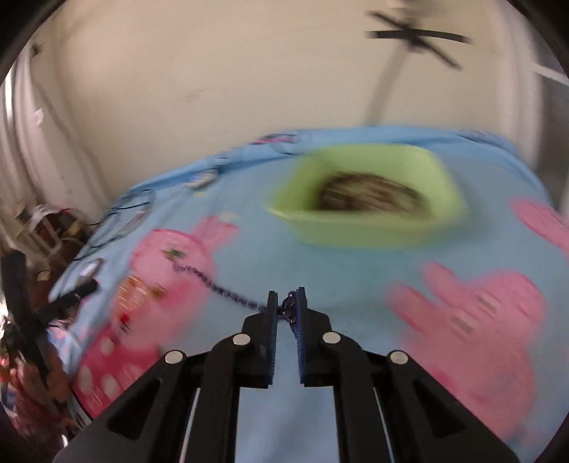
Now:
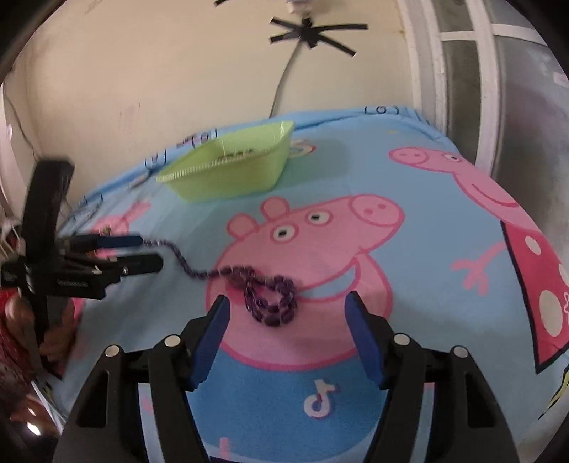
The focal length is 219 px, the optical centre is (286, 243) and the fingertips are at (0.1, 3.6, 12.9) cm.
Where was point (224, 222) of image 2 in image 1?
[381, 292]
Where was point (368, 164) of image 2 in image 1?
[505, 225]
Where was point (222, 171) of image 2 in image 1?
[378, 224]
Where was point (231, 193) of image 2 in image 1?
[370, 244]
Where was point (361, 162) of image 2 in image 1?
[498, 219]
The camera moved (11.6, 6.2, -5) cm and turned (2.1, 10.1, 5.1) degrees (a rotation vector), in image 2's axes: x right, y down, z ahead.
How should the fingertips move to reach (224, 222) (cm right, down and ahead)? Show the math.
Same point in image 1: (381, 292)
Lens distortion: too large to triangulate
Depth by eye ≈ 21.8 cm
Right of the camera ≈ -6.3 cm
Down from the camera ≈ -2.2 cm
Offset = (right, down, depth) - fingertips = (-6.3, -2.2, 21.8) - (0.1, 3.6, 12.9) = (-6.4, -5.8, 8.9) cm
Between the fingers? no
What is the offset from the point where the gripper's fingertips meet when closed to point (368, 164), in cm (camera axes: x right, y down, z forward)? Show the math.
Same point in image 1: (505, 225)
Lens distortion: too large to triangulate
Depth by eye ≈ 24.7 cm
Right of the camera ≈ 10.3 cm
Down from the camera ≈ -9.8 cm
Offset = (right, down, depth) - fingertips = (10.3, -9.8, 24.7) - (0.1, 3.6, 12.9) = (10.2, -13.4, 11.8) cm
Between the fingers? no
